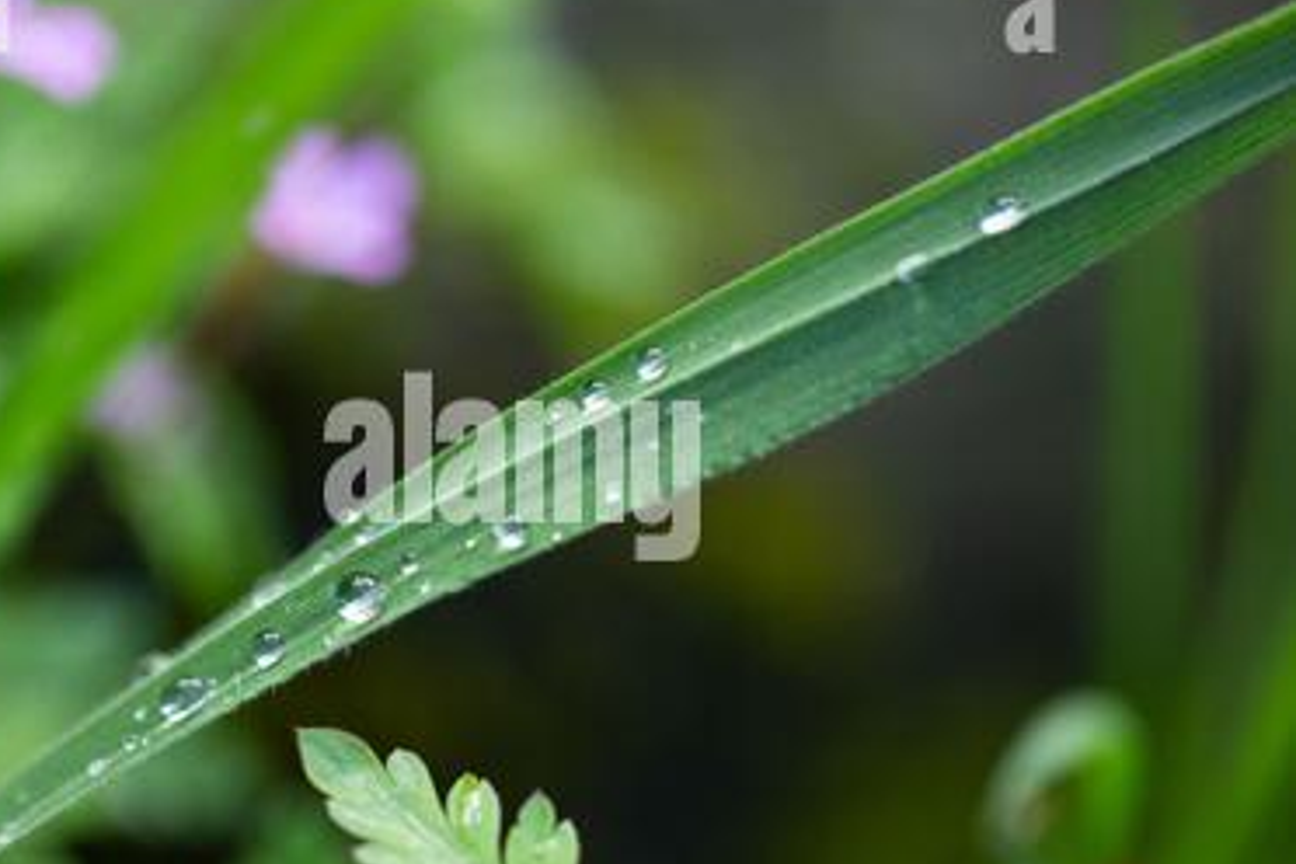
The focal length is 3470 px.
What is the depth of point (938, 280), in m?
0.219
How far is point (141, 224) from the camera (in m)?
0.258
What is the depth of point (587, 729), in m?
0.386
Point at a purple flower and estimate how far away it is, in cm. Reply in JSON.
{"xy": [339, 207], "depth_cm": 31.4}
